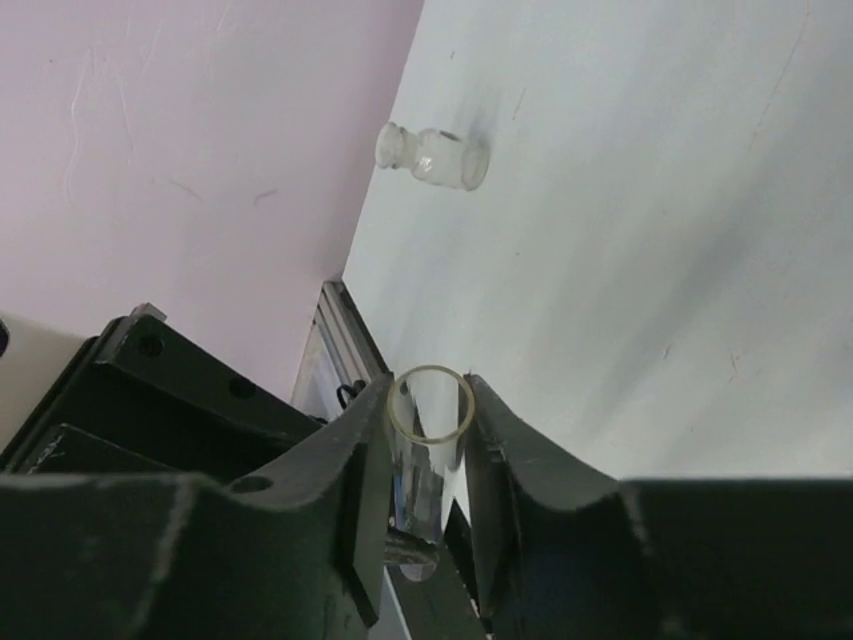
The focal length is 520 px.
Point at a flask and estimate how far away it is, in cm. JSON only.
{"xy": [433, 154], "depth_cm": 43.6}
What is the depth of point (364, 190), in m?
0.726
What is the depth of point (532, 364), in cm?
39.9
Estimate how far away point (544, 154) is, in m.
0.400
